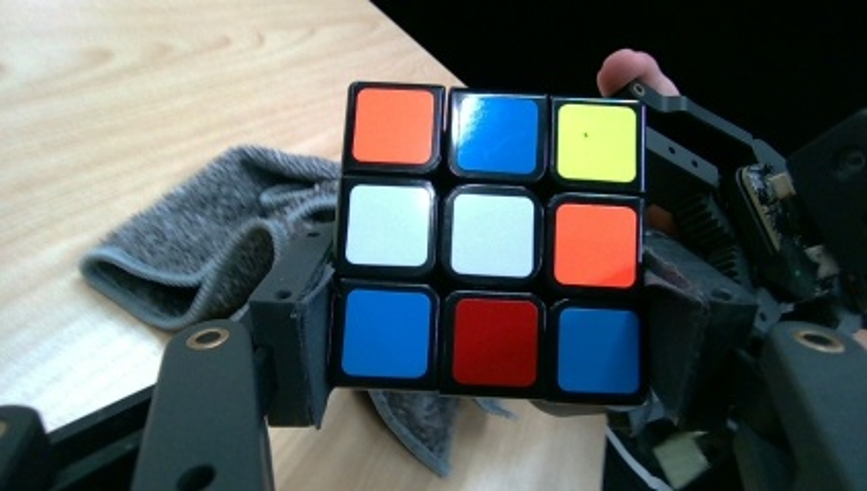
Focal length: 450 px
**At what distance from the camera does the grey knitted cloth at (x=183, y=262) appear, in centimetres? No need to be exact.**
17 centimetres.

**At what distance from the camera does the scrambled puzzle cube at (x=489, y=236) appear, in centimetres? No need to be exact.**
9 centimetres.

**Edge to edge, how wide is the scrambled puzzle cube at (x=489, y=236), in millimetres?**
58 millimetres.

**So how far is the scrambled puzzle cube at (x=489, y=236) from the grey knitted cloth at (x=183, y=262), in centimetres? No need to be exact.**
14 centimetres.

